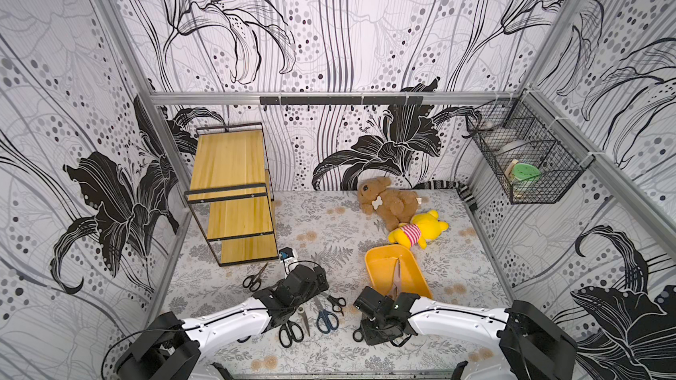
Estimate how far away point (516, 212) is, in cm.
99.0
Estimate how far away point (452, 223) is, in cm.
113.0
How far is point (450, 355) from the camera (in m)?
0.821
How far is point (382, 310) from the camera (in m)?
0.674
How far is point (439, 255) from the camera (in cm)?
104.1
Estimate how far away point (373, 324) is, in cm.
76.4
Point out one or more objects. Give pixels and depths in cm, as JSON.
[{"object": "wooden two-tier shelf", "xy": [233, 206], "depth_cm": 95.7}, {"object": "brown teddy bear", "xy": [395, 208], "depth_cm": 103.4}, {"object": "striped plush tail", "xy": [429, 184], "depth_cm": 123.8}, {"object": "green lidded container", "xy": [522, 174], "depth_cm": 79.8}, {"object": "yellow plush toy", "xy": [421, 229], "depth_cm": 103.0}]
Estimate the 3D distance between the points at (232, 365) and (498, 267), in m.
0.952
